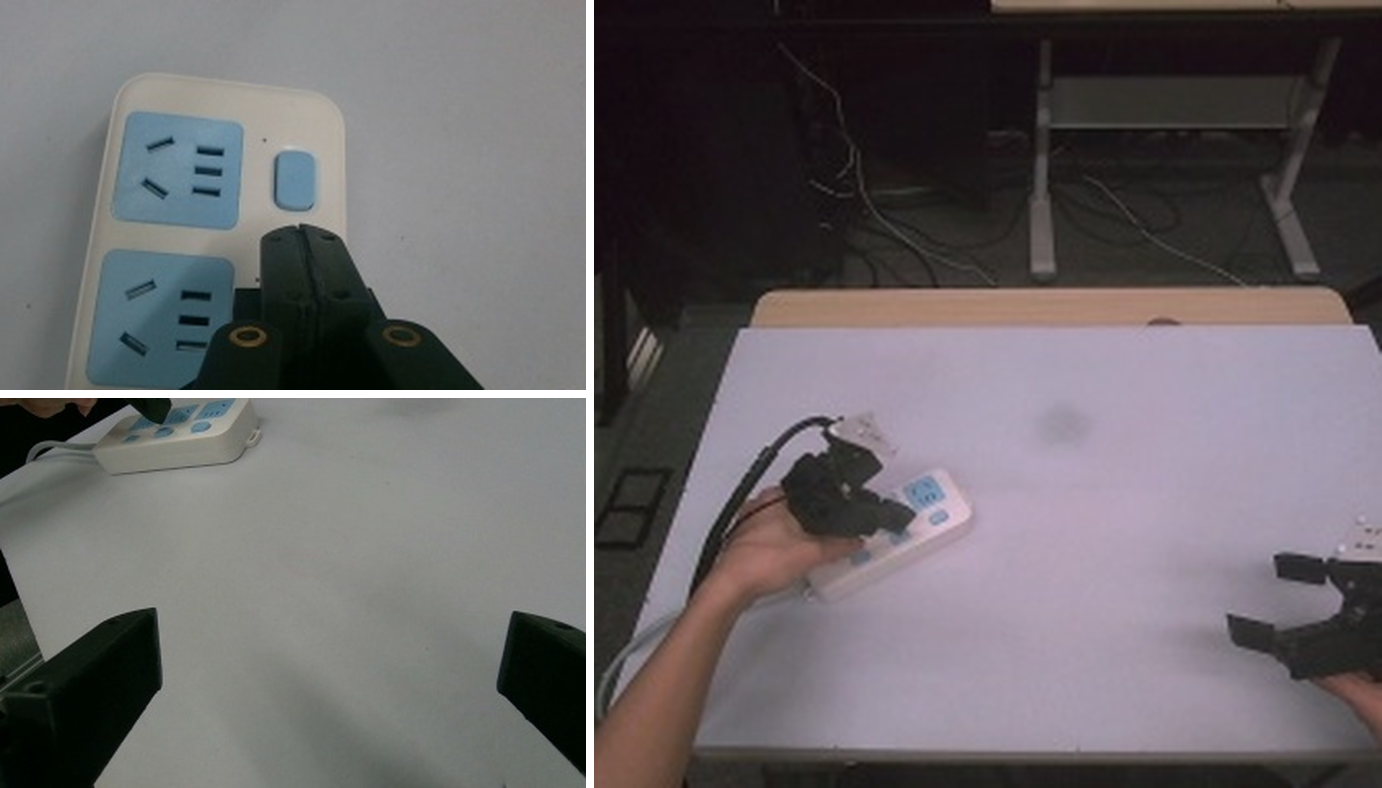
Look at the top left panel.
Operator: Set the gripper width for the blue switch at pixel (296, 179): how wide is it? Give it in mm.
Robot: 12 mm.
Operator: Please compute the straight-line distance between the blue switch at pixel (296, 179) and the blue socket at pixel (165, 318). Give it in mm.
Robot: 53 mm.
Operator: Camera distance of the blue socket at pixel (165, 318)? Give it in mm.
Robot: 115 mm.
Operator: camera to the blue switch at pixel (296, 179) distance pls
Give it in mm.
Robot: 131 mm.
